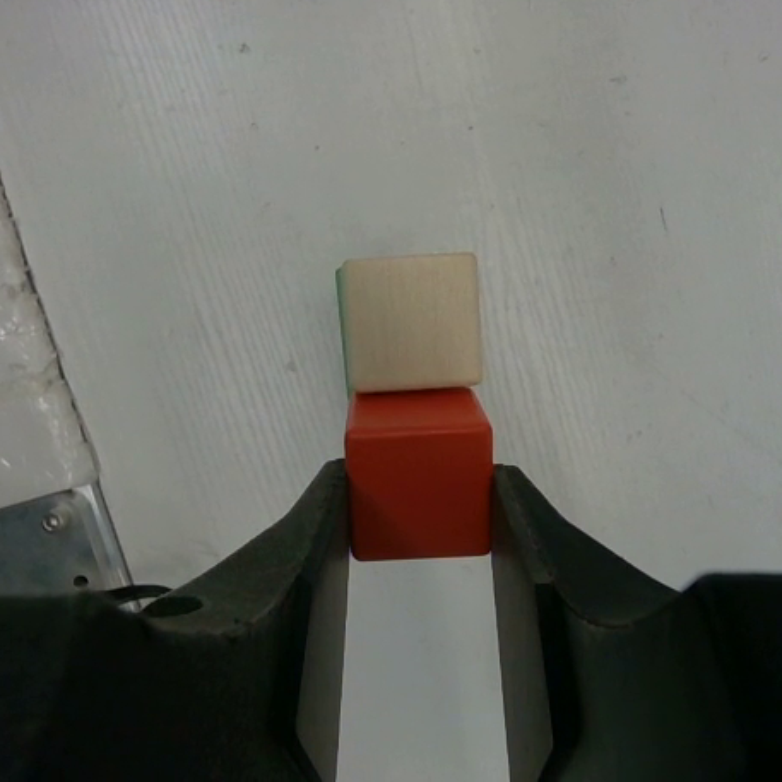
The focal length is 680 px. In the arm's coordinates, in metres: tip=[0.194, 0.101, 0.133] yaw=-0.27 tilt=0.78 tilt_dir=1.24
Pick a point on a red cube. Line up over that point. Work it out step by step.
Red cube: pixel (418, 474)
Going straight down, the gripper lands at: (428, 462)
Error right in the picture ≈ -0.002 m
Error up in the picture ≈ 0.001 m
Picture right, in the arm's axes = (cos(yaw), sin(yaw)) = (cos(-0.27), sin(-0.27)) = (0.964, -0.267)
Picture up, in the arm's axes = (-sin(yaw), cos(yaw)) = (0.267, 0.964)
Move = error right · picture right + error up · picture up = -0.002 · (0.964, -0.267) + 0.001 · (0.267, 0.964) = (-0.002, 0.001) m
Goal = tip + move = (0.194, 0.101) + (-0.002, 0.001) = (0.192, 0.102) m
Length of the move = √((-0.002)² + 0.001²) = 0.002 m
Lined up to begin with (within 0.02 m)? 0.002 < 0.02, so yes
